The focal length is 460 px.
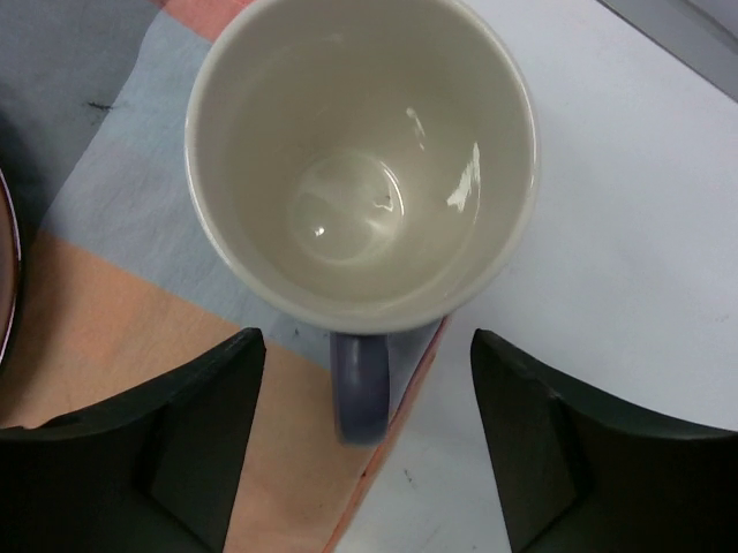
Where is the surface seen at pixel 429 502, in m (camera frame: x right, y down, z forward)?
(0.029, 0.103, 0.204)

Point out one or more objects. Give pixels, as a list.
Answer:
- mug [358, 161]

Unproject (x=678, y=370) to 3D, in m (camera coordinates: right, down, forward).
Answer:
(0.154, 0.047, 0.220)

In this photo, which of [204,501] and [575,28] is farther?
[575,28]

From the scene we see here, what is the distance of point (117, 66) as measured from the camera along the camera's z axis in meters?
0.187

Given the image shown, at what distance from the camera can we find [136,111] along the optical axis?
0.619 feet

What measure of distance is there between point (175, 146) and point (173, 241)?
0.131ft

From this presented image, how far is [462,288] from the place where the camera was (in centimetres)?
10.6

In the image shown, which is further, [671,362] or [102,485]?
[671,362]

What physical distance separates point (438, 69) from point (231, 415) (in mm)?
104

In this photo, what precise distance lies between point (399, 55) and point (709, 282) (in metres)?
0.203

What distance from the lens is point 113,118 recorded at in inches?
7.39

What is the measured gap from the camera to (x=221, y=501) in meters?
0.110

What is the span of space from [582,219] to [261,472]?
187mm

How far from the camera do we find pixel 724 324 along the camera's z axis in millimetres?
224

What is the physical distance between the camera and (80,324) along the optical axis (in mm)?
187

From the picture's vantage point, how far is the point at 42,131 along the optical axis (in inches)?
7.27

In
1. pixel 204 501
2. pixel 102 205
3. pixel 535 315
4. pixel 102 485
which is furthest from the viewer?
pixel 535 315
